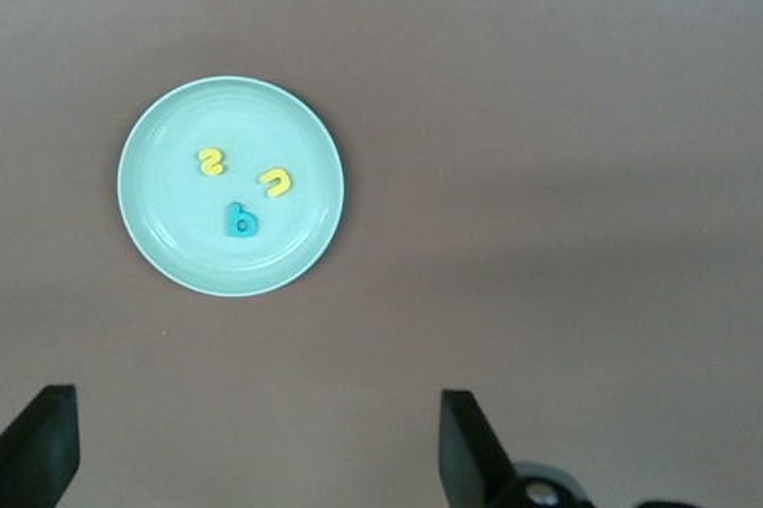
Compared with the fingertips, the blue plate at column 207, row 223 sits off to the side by 74 mm left.
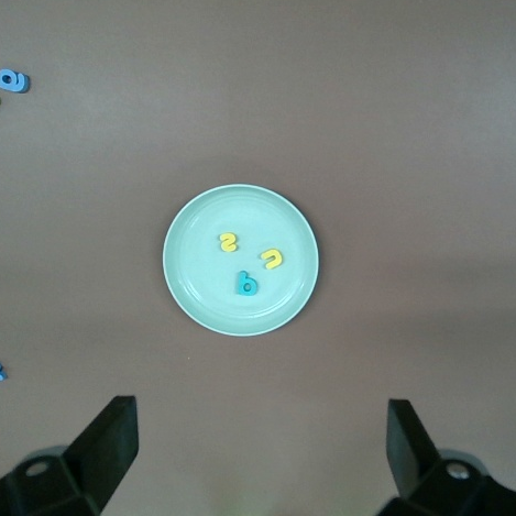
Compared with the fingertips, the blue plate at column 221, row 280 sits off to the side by 82 mm left.
